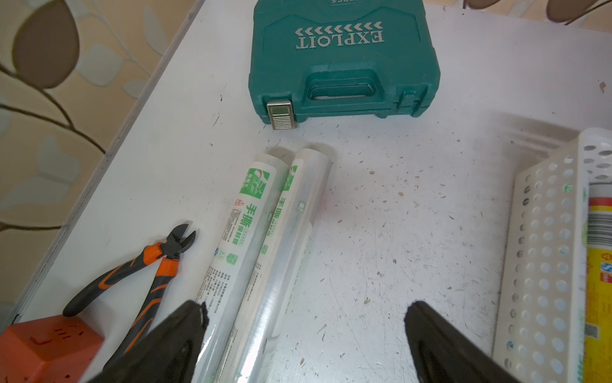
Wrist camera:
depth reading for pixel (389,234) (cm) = 27
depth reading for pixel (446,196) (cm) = 28
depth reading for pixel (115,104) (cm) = 37
